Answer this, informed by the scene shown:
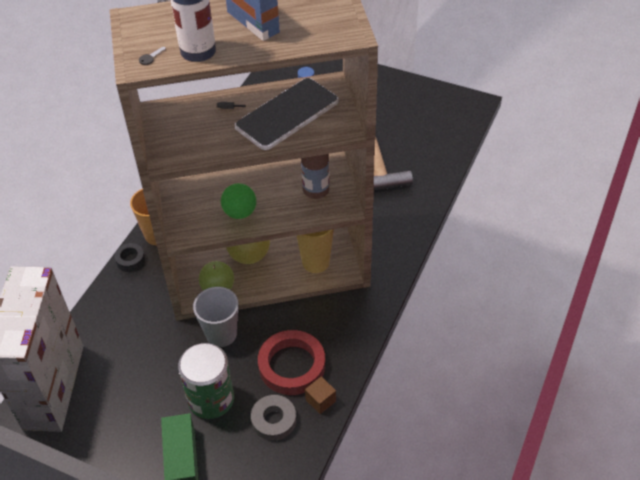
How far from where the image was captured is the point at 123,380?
147.4cm

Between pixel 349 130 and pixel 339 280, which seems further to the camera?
pixel 339 280

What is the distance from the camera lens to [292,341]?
4.909 feet

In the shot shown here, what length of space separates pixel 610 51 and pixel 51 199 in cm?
204.1

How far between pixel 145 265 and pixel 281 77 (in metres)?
0.559

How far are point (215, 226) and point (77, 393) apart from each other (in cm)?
35.1

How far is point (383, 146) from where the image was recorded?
1.805 metres

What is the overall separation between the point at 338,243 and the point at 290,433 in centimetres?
37.9

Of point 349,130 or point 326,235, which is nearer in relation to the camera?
point 349,130

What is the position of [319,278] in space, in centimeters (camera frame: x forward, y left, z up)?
(158.2, 0.1, -6.7)

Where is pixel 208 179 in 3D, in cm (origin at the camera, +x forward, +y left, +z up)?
(150.6, 18.5, 10.0)

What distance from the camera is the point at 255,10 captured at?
116.7 cm

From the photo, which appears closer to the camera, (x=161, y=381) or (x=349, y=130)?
(x=349, y=130)

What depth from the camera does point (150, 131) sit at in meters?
1.336

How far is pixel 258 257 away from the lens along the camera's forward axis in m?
1.572

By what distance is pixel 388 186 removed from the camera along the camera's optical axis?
5.636 ft

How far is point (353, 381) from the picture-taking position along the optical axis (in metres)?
1.462
